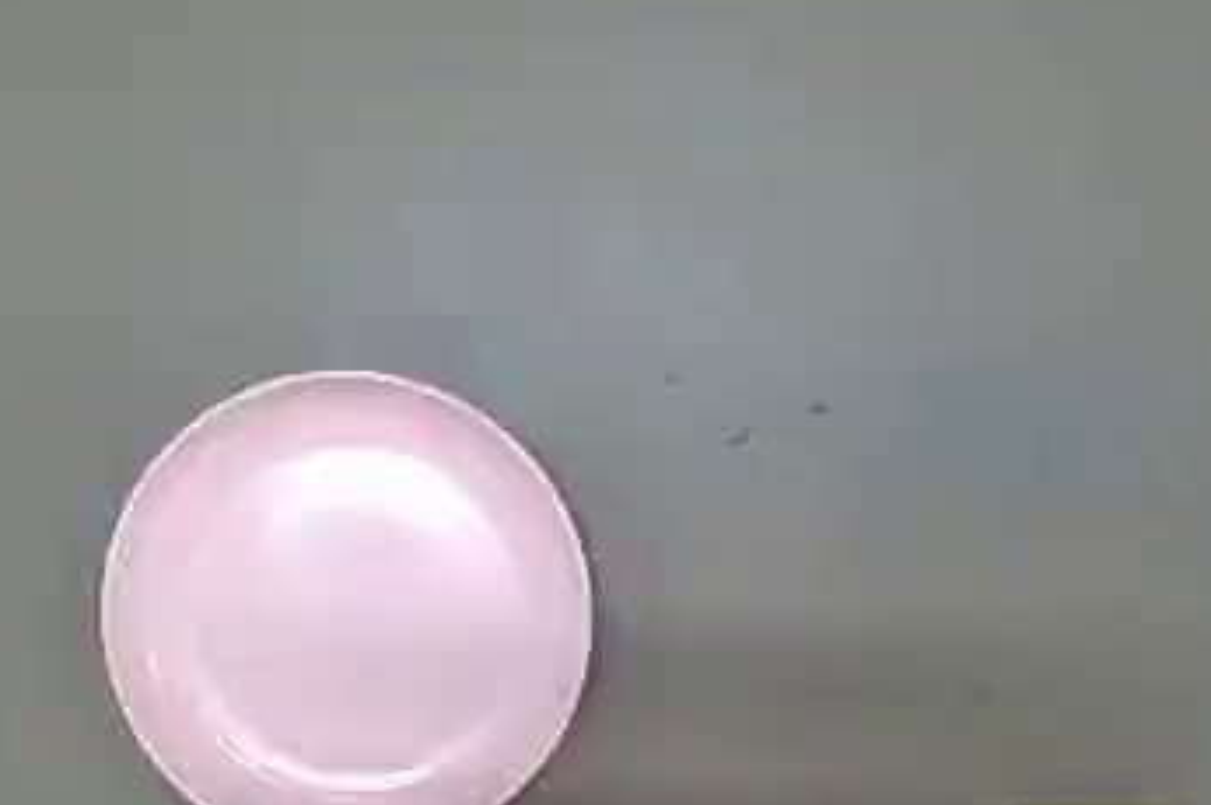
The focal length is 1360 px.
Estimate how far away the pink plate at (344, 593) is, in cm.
55.7
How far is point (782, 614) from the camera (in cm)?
56.4
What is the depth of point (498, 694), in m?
0.562
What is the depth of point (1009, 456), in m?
0.556
